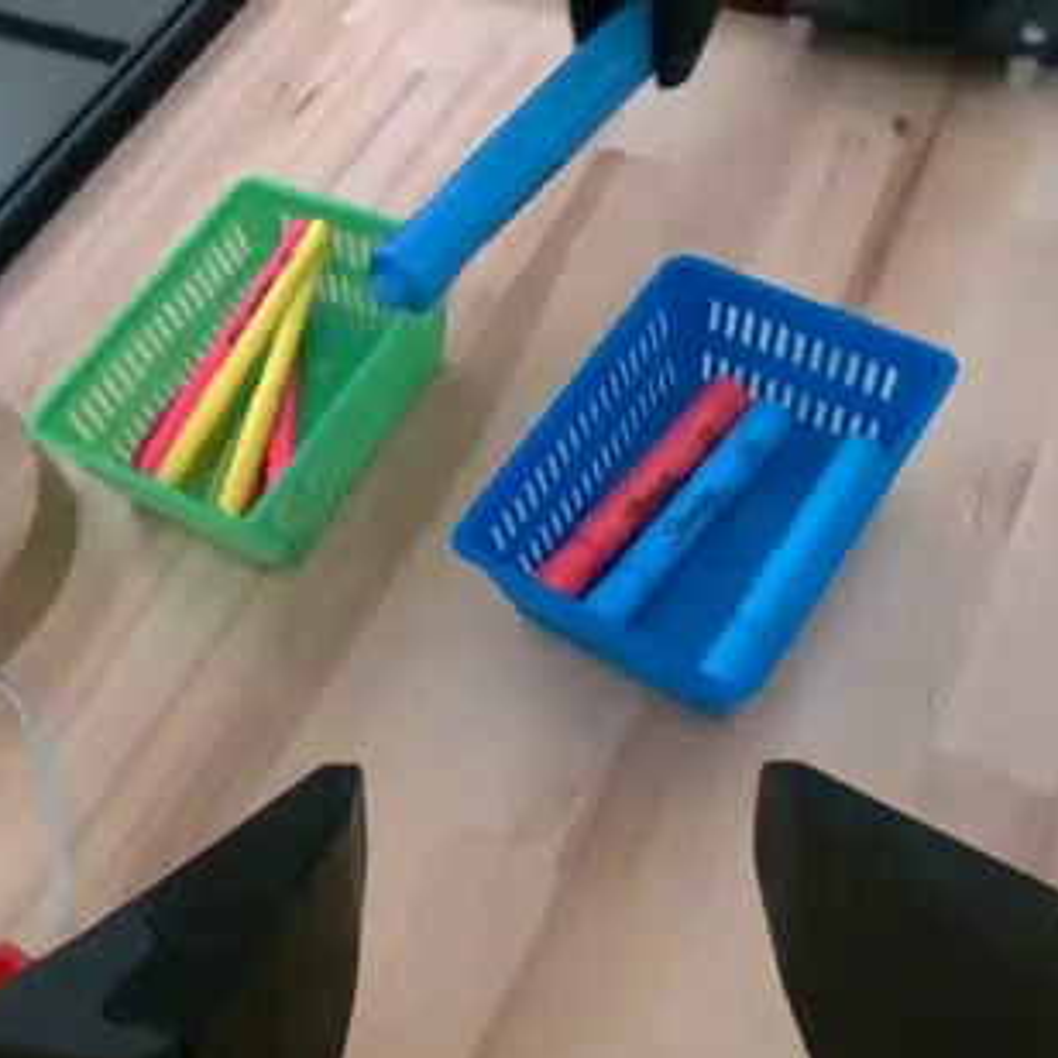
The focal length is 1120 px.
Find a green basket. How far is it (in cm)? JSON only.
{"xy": [204, 262], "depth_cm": 47.6}
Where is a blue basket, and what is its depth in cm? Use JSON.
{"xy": [853, 376], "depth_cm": 41.0}
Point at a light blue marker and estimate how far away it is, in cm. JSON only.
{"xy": [723, 475], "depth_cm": 41.8}
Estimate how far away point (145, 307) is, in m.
0.459
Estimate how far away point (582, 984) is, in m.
0.357
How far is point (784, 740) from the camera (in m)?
0.386
